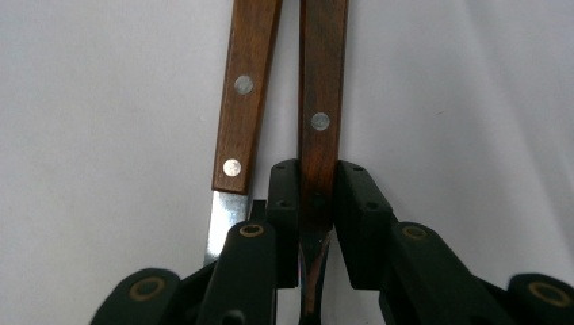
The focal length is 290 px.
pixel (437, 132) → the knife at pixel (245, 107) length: 6.9 cm
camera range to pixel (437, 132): 10.6 cm
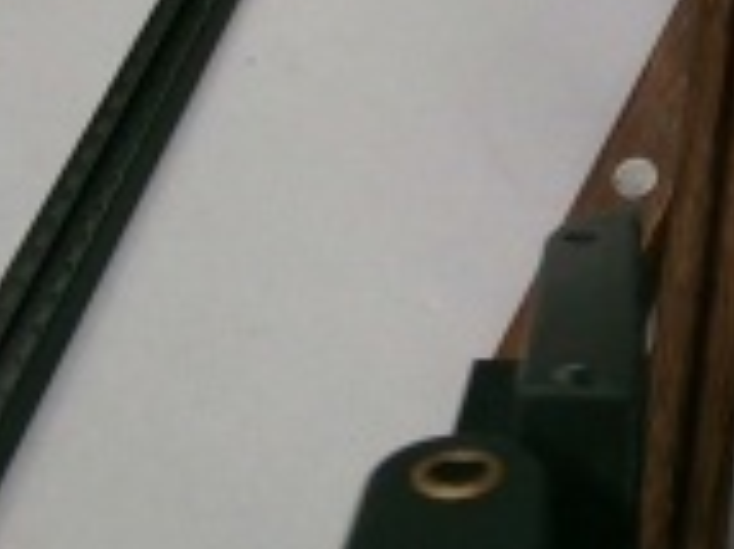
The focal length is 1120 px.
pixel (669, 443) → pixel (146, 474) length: 7.6 cm
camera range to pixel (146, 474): 15.9 cm
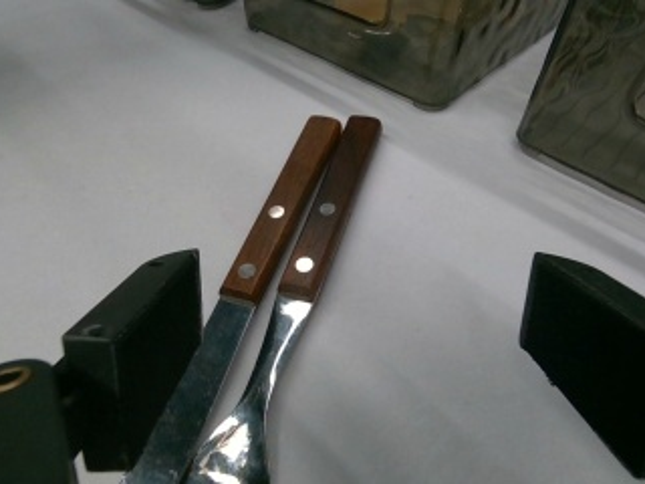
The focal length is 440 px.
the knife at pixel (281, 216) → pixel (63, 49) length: 21.6 cm
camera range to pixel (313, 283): 14.5 cm
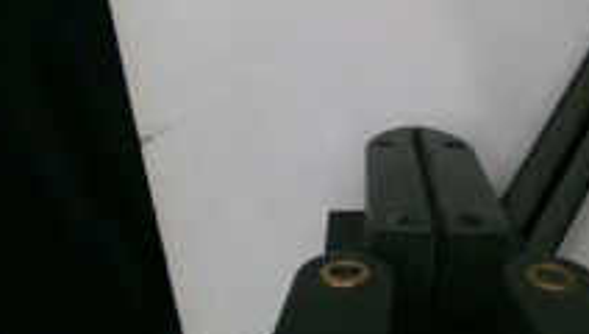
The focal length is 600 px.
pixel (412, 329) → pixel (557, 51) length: 6.8 cm
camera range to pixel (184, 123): 12.8 cm
